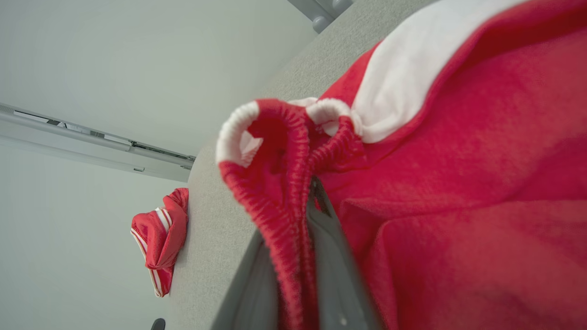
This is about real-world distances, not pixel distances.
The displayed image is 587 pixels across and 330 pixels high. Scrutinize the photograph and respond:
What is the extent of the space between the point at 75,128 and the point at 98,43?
0.605m

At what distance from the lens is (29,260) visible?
0.662 metres

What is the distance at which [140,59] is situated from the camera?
67.2 centimetres

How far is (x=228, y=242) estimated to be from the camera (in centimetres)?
30.1

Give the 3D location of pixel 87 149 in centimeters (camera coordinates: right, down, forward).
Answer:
(-86.6, -6.6, 94.7)

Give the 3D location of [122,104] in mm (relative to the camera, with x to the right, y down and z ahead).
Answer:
(-643, -229, 856)

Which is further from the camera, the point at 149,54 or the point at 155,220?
the point at 149,54

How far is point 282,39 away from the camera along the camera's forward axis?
23.89 inches

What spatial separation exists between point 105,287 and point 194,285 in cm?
72.6

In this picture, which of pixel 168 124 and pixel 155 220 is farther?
pixel 168 124

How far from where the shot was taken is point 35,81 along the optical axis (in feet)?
2.393

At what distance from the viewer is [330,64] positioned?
0.266 meters

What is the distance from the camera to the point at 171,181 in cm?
99.7

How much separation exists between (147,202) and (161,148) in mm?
334

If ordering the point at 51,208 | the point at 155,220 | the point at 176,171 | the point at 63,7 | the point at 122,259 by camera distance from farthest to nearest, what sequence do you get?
the point at 176,171
the point at 122,259
the point at 51,208
the point at 63,7
the point at 155,220

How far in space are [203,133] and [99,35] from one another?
502 mm

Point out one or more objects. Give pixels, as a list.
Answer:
- red garment [460, 184]

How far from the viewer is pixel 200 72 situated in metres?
0.720
